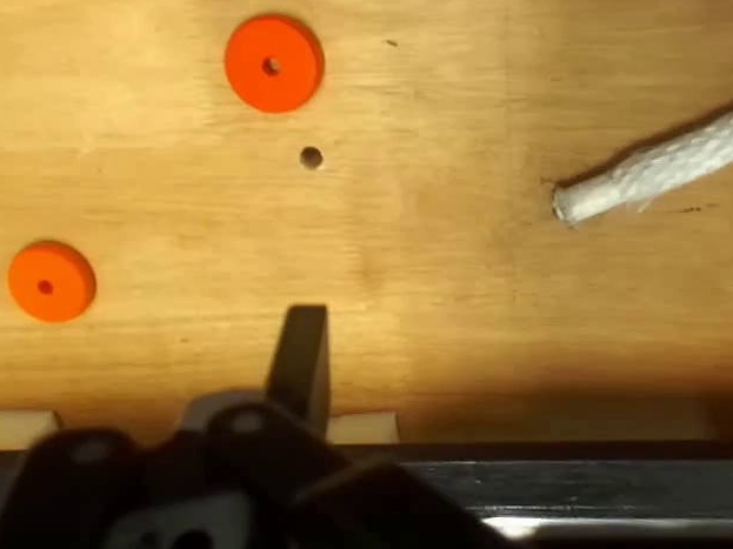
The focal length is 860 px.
| pixel 704,500 depth (from camera) | 32.4cm |
| farther from lens, pixel 702,128 or pixel 315,543 | Pixel 702,128 |
| 3D distance between pixel 704,500 and the bar at pixel 647,487 | 2.2cm |
| direct distance pixel 347,192–pixel 315,543 | 26.9cm |
| depth to the bar at pixel 647,487 | 32.5cm |
| pixel 528,302 depth from viewpoint | 36.1cm |
